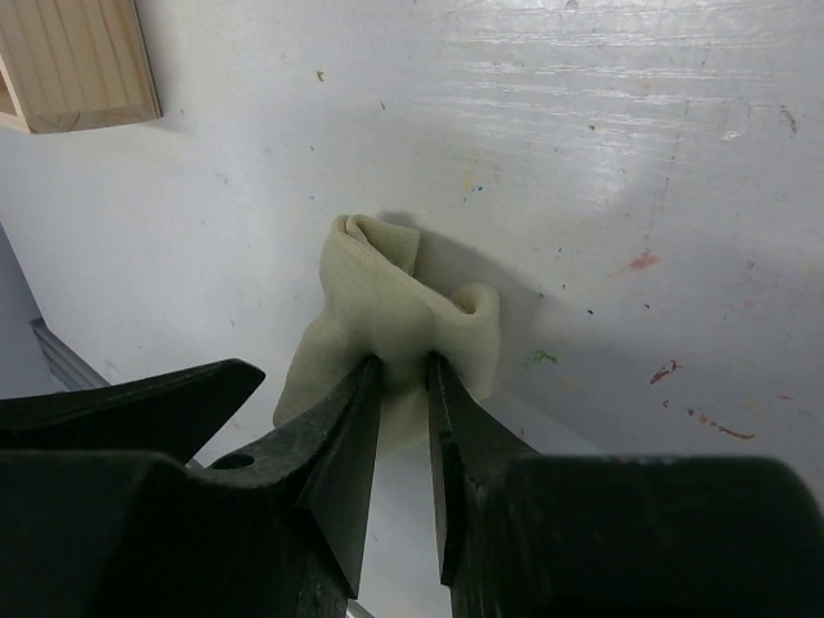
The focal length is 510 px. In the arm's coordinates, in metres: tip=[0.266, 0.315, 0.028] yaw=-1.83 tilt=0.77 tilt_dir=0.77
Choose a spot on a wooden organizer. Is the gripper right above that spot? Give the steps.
Wooden organizer: pixel (75, 74)
Spot straight below the gripper: (404, 369)
Gap right in the image ≈ -0.145 m
Gap up in the image ≈ 0.075 m
Image right, in the arm's axes = (cos(yaw), sin(yaw)) = (cos(-1.83), sin(-1.83)) = (-0.256, -0.967)
Image up, in the arm's axes = (-sin(yaw), cos(yaw)) = (0.967, -0.256)
Move = gap right · image right + gap up · image up = -0.145 · (-0.256, -0.967) + 0.075 · (0.967, -0.256) = (0.110, 0.121) m
New position = tip + move = (0.266, 0.315) + (0.110, 0.121) = (0.376, 0.436) m
Distance to move = √(0.110² + 0.121²) = 0.164 m
Lined up (within 0.02 m)? 0.164 ≥ 0.02, so no
